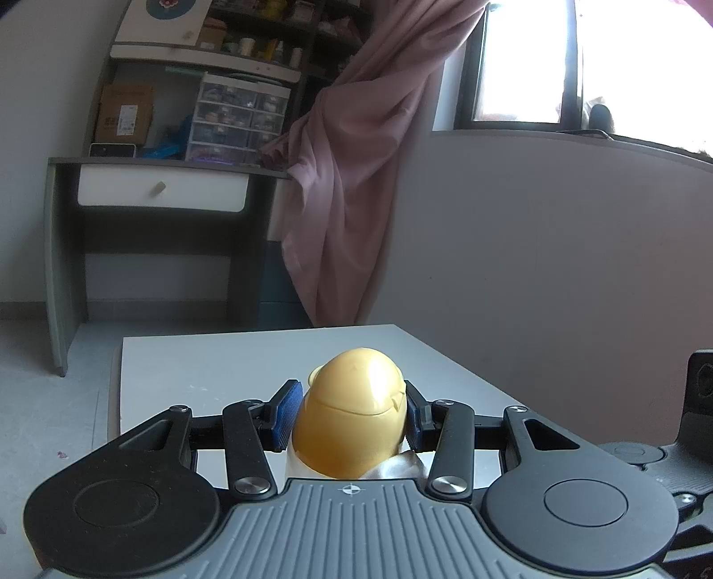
est. distance the desk seen at (x=214, y=356) to the surface at (x=116, y=100): 127.3 centimeters
camera range to the desk seen at (x=214, y=356): 34.1 centimeters
depth to the container seen at (x=354, y=410): 10.8 centimeters
the surface at (x=250, y=279) distance from lens: 118.4 centimeters
the surface at (x=141, y=245) distance from lens: 124.8 centimeters
range to the surface at (x=574, y=394): 64.9 centimeters
distance from camera to the surface at (x=339, y=281): 117.0 centimeters
